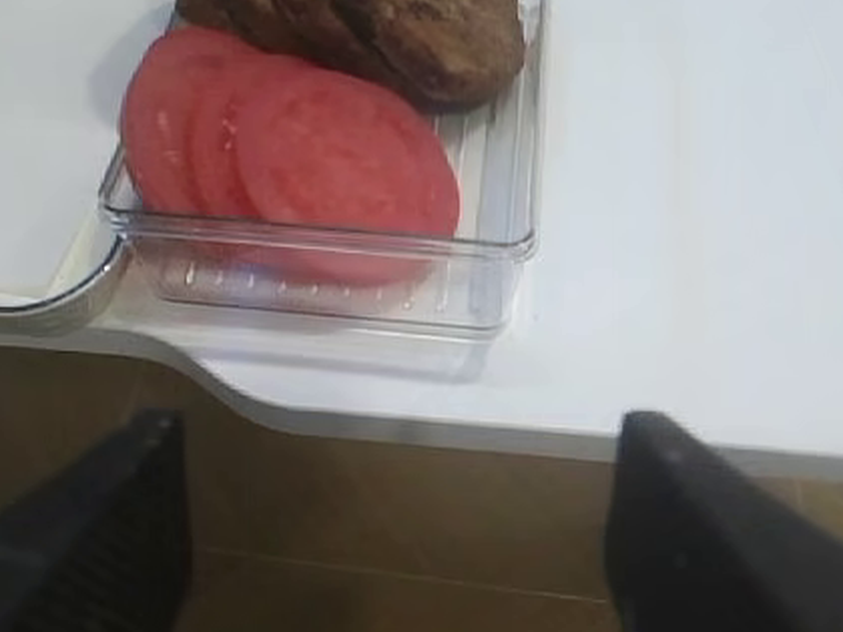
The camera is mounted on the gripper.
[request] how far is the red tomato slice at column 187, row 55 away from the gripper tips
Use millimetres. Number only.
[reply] 234
